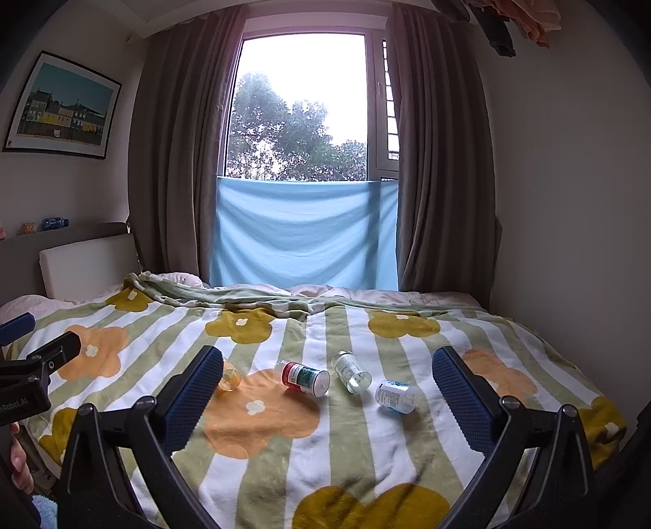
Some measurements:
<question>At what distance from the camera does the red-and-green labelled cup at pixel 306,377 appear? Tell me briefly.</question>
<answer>Estimated at 501mm.</answer>
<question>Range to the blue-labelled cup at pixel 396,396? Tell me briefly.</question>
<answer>Close to 441mm.</answer>
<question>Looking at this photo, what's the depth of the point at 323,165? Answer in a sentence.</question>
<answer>It's 1339mm away.</answer>
